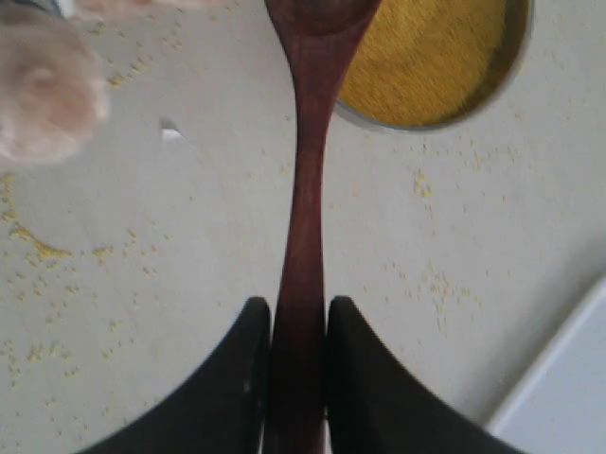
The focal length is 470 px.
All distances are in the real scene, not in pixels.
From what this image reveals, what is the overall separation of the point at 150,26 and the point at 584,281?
341mm

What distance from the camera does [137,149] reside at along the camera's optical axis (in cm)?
27.4

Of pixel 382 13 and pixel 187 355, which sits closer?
pixel 382 13

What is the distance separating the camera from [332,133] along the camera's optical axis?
299mm

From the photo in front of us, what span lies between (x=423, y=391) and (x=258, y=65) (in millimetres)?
245

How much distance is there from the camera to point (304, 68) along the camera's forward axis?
11.2 centimetres

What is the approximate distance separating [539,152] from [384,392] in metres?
0.30

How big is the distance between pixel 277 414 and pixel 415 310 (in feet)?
0.79

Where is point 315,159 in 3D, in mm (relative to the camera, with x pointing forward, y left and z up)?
(107, -3, 11)

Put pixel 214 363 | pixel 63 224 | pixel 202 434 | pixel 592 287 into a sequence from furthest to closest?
pixel 592 287 → pixel 63 224 → pixel 214 363 → pixel 202 434

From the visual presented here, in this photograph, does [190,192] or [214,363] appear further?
[190,192]

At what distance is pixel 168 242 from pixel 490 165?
221 millimetres

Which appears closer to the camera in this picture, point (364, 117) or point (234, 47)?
point (364, 117)

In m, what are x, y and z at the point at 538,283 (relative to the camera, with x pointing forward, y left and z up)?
(0.335, -0.169, -0.054)

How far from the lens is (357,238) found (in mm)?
306

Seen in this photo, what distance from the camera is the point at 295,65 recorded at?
11.3 cm

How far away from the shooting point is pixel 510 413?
1.092ft

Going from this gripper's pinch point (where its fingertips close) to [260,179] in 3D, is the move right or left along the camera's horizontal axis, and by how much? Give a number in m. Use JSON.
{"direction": "left", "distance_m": 0.024}

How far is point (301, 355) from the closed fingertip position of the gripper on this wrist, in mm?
25

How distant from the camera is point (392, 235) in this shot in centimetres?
31.1

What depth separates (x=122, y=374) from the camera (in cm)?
27.7

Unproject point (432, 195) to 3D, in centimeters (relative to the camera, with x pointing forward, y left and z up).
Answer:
(31.6, -8.9, 0.8)

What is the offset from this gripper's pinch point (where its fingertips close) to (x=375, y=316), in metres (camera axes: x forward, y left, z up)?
(0.190, -0.050, -0.041)

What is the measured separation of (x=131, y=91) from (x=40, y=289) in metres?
0.12

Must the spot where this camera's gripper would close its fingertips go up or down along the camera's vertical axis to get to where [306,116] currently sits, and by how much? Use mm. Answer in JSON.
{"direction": "up", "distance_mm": 53}

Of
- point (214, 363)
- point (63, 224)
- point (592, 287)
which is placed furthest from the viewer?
point (592, 287)

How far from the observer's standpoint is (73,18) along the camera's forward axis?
0.26 meters
